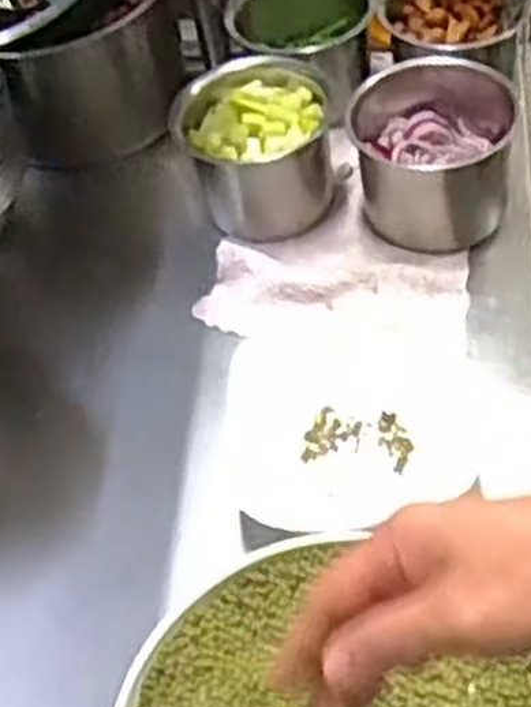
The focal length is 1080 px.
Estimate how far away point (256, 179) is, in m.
0.759
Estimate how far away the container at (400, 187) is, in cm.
78.5
